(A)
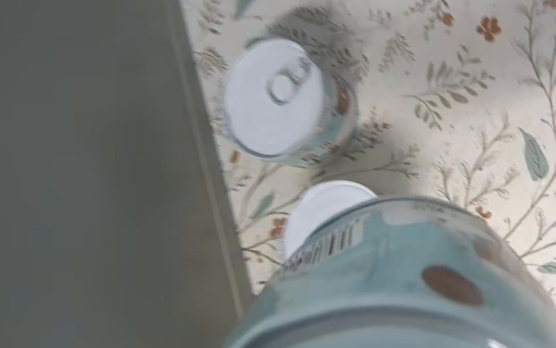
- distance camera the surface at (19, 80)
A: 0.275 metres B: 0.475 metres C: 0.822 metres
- A
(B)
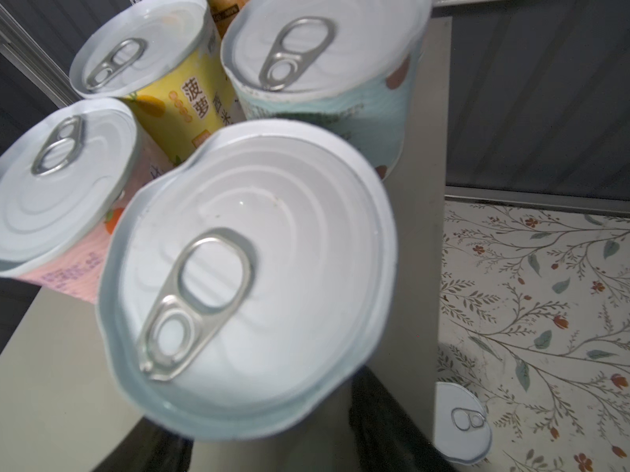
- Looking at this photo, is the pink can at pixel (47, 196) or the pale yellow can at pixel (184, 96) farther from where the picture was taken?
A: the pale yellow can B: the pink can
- A
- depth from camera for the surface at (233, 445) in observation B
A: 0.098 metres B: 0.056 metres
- A
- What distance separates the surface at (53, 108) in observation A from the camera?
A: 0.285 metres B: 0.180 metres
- A
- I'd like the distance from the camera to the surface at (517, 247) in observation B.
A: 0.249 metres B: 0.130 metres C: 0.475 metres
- C
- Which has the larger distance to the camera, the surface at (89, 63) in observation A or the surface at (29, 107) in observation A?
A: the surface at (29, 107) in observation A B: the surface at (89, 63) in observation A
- B
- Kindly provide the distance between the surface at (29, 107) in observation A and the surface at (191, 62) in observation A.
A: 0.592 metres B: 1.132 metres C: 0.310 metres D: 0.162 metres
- D
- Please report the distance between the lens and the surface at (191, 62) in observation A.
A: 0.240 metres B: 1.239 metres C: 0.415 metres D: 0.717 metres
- C
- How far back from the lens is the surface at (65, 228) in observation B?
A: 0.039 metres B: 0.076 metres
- B
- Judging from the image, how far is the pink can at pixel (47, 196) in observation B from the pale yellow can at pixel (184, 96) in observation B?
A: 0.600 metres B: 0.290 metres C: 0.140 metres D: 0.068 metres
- D
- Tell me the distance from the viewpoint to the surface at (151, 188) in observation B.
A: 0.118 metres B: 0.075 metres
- B
